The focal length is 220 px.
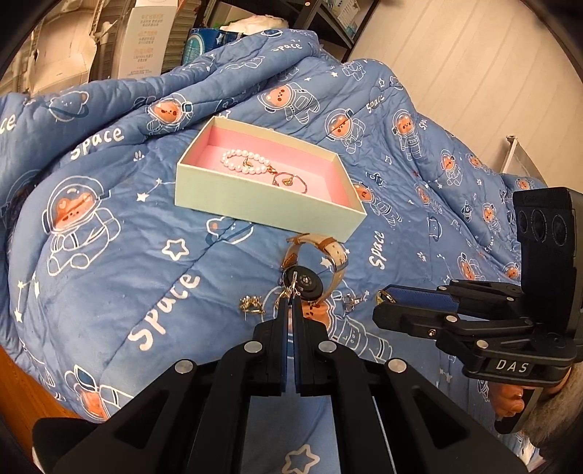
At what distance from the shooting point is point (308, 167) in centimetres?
34.2

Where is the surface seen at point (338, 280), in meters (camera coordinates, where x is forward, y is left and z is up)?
(0.175, -0.038, -0.028)

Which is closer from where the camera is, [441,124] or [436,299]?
[436,299]

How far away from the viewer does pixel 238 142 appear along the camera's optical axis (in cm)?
29.9

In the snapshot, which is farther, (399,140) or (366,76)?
(399,140)

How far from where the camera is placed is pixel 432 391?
0.162 feet

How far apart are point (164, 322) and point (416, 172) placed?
63.3 cm

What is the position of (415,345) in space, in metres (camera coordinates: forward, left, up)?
(0.198, -0.135, -0.108)

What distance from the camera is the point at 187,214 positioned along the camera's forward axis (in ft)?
0.646

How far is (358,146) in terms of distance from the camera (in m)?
0.443

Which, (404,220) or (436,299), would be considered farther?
(404,220)

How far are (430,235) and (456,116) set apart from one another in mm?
1210

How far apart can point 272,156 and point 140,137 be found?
19.8 cm

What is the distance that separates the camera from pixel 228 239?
0.664ft

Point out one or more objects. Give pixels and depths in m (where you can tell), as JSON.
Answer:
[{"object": "blue space-print quilt", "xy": [109, 263], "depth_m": 0.129}, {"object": "small gold hoop earring", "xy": [292, 290]}, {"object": "beige-strap watch", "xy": [317, 274], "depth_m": 0.219}]

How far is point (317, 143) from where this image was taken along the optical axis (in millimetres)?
411

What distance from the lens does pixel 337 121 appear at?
1.299 ft

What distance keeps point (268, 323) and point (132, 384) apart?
100 millimetres
